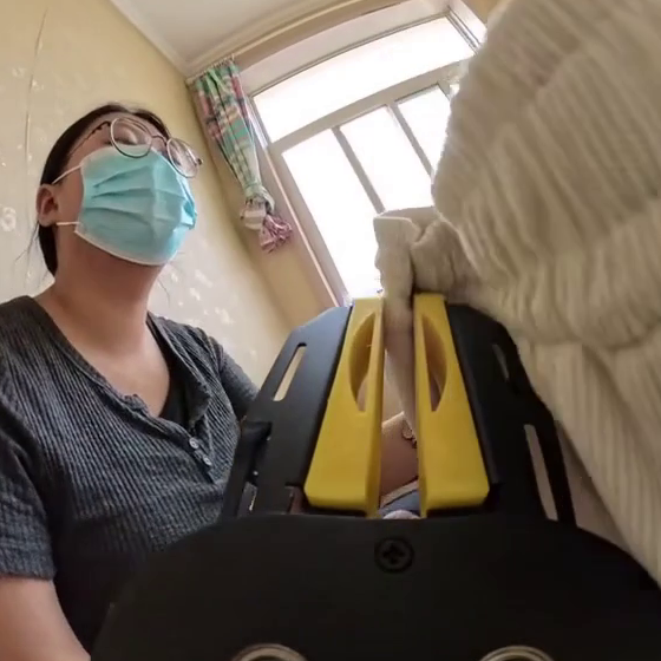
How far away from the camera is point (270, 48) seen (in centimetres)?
192.7

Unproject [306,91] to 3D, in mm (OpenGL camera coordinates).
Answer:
(-252, 1762, -2097)

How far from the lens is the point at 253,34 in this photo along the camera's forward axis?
6.184 feet

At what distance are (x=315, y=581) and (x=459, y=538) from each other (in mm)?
24

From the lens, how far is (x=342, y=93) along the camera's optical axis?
2020 millimetres

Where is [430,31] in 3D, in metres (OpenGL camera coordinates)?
(0.685, 2.380, -1.879)

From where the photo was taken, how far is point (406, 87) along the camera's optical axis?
6.154ft

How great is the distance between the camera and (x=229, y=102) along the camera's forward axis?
1901 millimetres

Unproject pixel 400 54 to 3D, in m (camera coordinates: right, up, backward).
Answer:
(0.444, 2.085, -1.935)

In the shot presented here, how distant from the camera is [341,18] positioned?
1792 millimetres

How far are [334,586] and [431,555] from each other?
0.016 meters

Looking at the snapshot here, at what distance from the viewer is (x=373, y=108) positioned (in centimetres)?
192.3

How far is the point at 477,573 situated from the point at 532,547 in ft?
0.034

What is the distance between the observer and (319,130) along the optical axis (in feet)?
6.583

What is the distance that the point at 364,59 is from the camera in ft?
6.567
